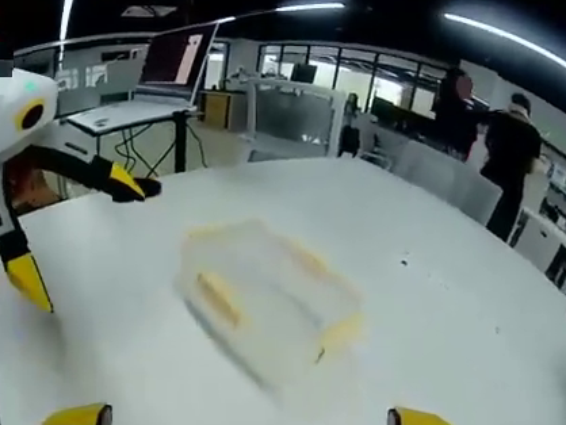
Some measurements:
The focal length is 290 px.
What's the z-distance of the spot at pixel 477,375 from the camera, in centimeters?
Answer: ~26.5 centimeters
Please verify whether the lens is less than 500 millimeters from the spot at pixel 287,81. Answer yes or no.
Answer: no
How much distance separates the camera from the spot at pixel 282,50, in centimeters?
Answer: ~522.1 centimeters
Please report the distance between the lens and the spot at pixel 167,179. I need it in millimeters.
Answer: ~612 millimeters
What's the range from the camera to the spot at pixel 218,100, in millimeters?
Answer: ~5034 millimeters
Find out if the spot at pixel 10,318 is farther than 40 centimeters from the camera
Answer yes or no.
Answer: no
